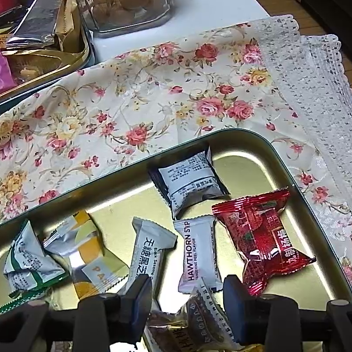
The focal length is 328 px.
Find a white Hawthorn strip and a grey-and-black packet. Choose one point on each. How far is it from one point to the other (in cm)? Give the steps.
White Hawthorn strip: pixel (198, 255), depth ≈ 25.4 cm
Grey-and-black packet: pixel (190, 181), depth ≈ 26.8 cm
Gap in the image plane ≈ 5.8 cm
Depth gap = 26.8 - 25.4 = 1.4 cm
Distance = sqrt(gap in the image plane^2 + depth gap^2) = sqrt(5.8^2 + 1.4^2) = 6.0 cm
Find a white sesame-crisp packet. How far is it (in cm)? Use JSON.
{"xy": [150, 252], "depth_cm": 25.1}
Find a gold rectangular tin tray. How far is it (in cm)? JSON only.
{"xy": [325, 247], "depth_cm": 23.3}
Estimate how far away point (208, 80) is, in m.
0.343
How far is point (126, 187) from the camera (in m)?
0.293
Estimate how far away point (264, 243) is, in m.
0.232
